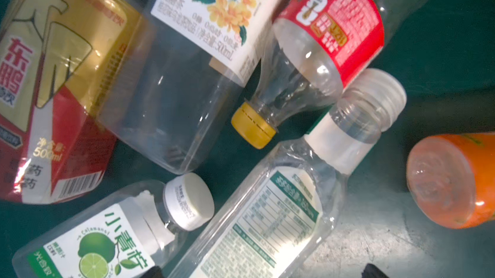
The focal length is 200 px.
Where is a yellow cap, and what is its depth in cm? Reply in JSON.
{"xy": [252, 126], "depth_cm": 12.6}
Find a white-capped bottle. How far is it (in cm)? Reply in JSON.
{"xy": [276, 219], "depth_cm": 11.9}
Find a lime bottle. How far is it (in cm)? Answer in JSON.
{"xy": [82, 262], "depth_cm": 15.2}
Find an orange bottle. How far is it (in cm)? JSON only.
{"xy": [479, 177], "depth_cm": 11.2}
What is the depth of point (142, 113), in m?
0.126
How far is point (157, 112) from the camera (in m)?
0.126
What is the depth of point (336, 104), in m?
0.130
